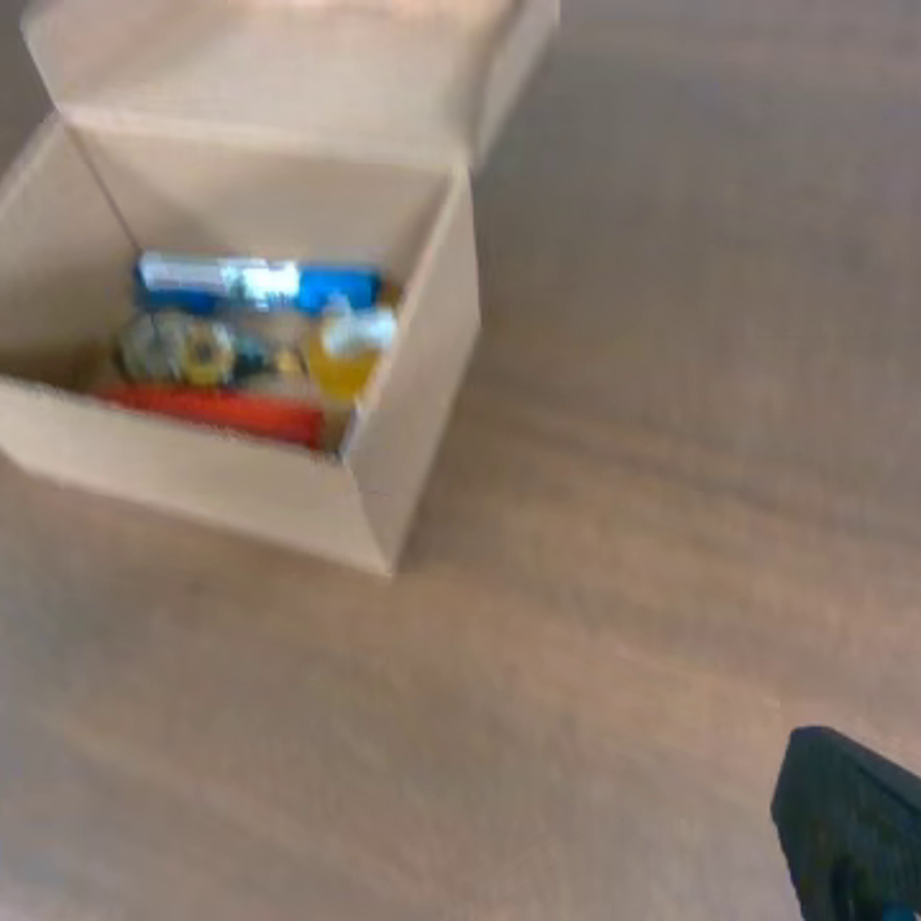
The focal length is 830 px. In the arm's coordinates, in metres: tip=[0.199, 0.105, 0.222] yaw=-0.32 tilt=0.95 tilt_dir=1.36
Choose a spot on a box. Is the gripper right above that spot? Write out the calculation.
Box: at (269, 129)
Spot straight below the gripper: (478, 870)
Gap right in the image ≈ -0.070 m
Gap up in the image ≈ 0.272 m
Image right, in the arm's axes = (cos(yaw), sin(yaw)) = (cos(-0.32), sin(-0.32)) = (0.949, -0.315)
Image up, in the arm's axes = (-sin(yaw), cos(yaw)) = (0.315, 0.949)
Move = gap right × image right + gap up × image up = -0.070 × (0.949, -0.315) + 0.272 × (0.315, 0.949) = (0.019, 0.280) m
Goal = tip + move = (0.199, 0.105) + (0.019, 0.280) = (0.218, 0.385) m
Length of the move = √(0.019² + 0.280²) = 0.281 m
Lined up (within 0.02 m)? 0.281 ≥ 0.02, so no
